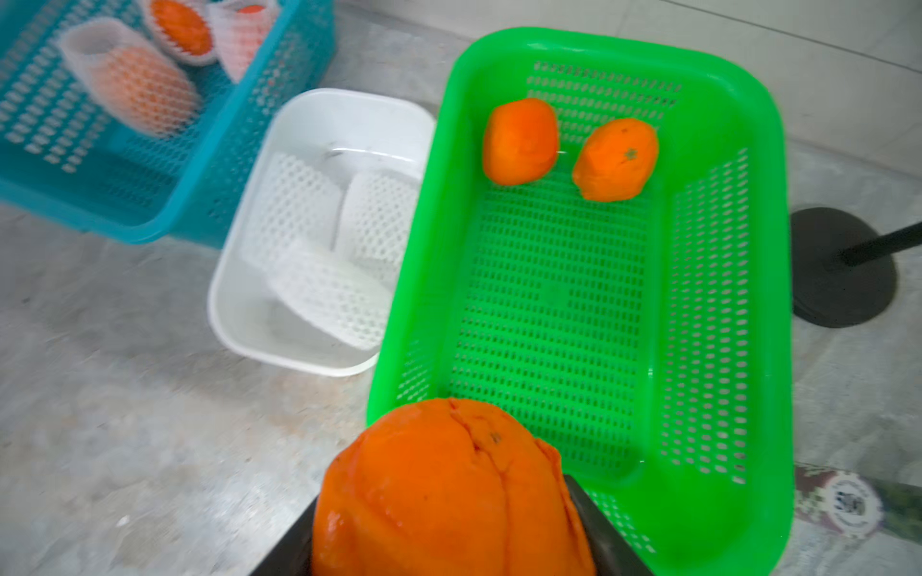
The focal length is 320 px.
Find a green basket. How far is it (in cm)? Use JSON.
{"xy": [597, 40], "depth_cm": 28.0}
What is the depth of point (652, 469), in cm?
27.9
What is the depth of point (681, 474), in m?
0.254
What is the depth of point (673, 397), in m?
0.279
